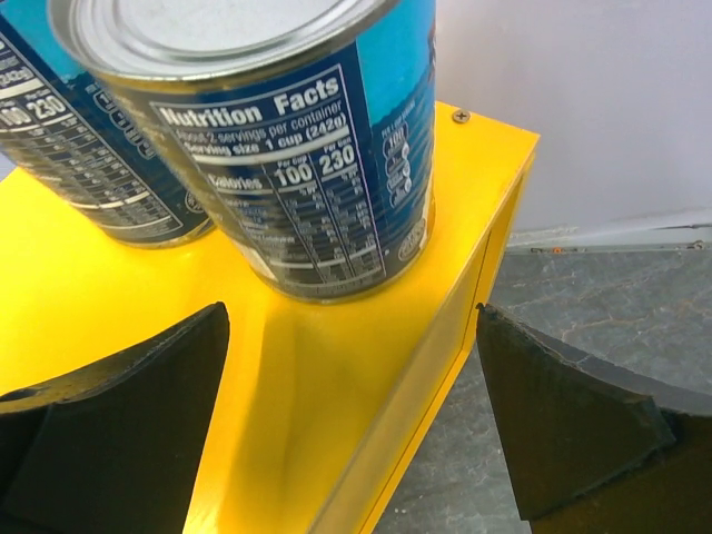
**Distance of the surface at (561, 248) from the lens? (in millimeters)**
538 mm

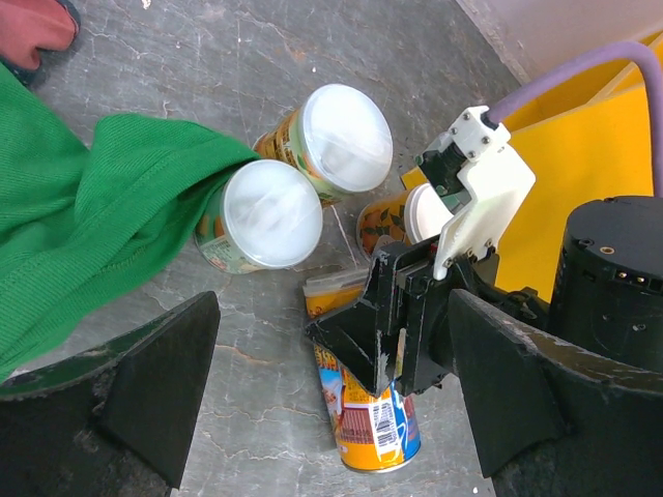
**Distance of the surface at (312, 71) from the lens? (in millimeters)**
370 mm

